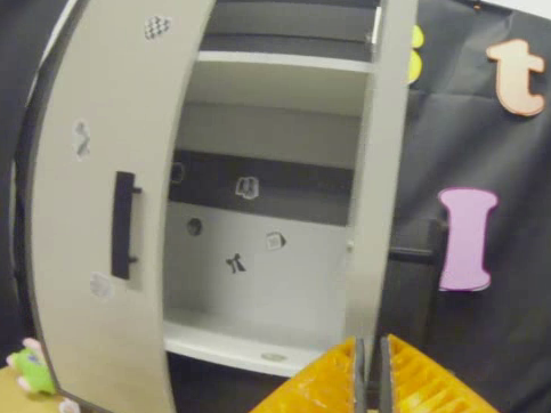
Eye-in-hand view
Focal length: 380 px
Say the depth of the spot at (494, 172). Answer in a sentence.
The depth is 86.2 centimetres.
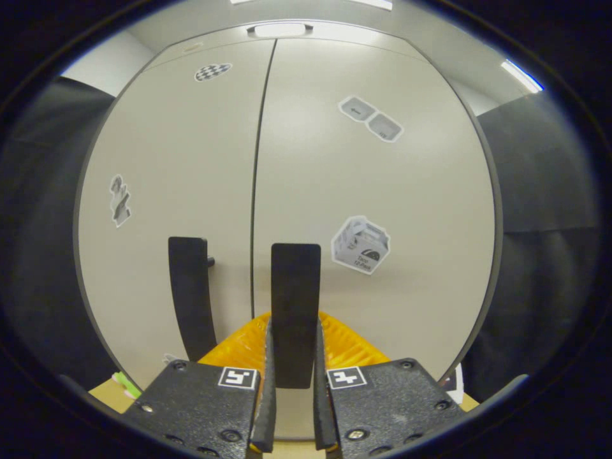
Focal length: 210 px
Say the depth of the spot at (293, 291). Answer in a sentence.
The depth is 11.9 centimetres.
